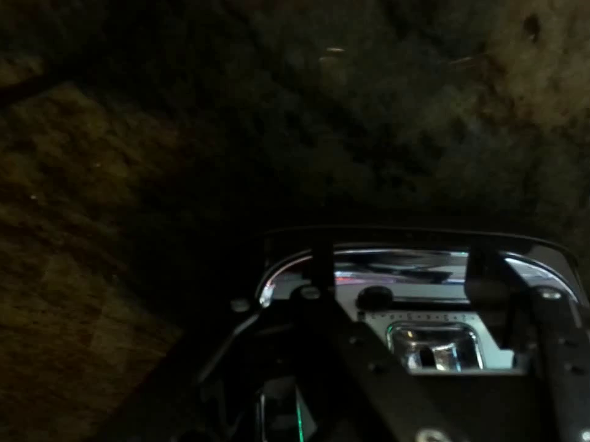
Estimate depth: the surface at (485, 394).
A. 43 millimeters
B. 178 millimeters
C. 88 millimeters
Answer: C
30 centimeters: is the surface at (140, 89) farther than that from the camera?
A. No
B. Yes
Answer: A
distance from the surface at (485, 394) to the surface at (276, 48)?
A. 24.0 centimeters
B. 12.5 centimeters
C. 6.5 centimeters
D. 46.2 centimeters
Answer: B
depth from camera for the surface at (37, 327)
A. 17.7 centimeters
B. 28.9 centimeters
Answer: B
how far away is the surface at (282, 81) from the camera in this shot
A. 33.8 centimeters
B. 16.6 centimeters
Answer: B
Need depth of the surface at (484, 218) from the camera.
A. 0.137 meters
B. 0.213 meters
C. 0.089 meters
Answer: B
